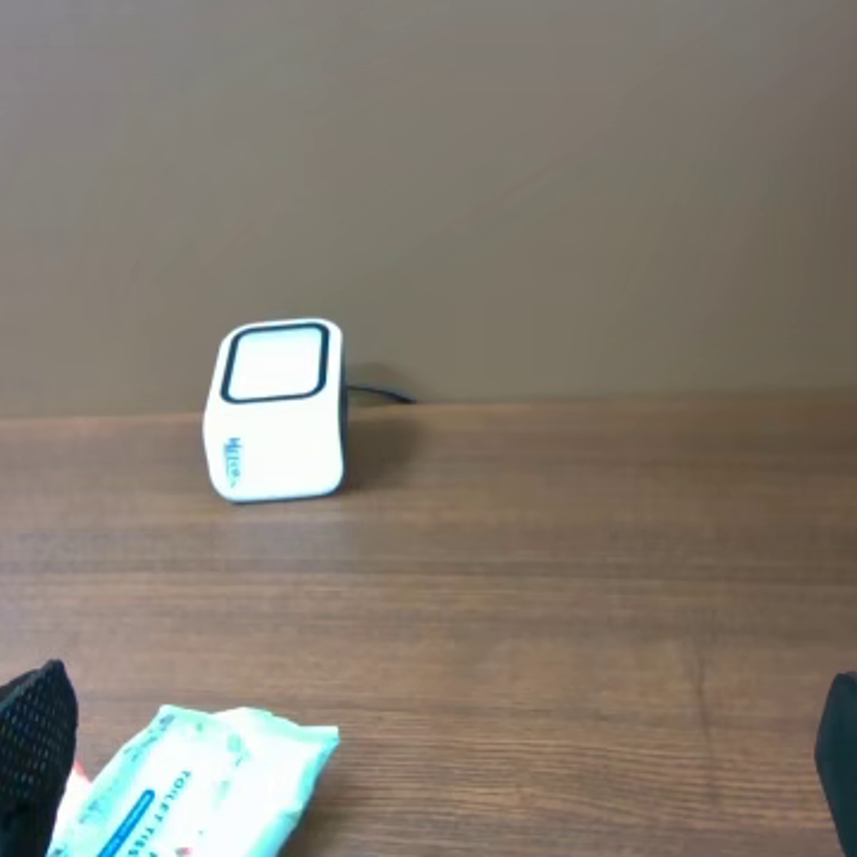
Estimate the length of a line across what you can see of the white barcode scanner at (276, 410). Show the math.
Actual size ~ 9.4 cm
Edge pixels: (205, 410), (346, 410)
Size in the image = 346 - 205 = 141 px
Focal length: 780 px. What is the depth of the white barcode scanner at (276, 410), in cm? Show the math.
Distance = focal length * actual size / size in the image = 780 * 9.4 / 141 = 52.0 cm
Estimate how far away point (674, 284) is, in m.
0.582
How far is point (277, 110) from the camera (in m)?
0.554
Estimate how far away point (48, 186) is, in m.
0.595
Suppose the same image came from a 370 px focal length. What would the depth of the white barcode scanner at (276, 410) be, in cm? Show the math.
Distance = focal length * actual size / size in the image = 370 * 9.4 / 141 = 24.7 cm
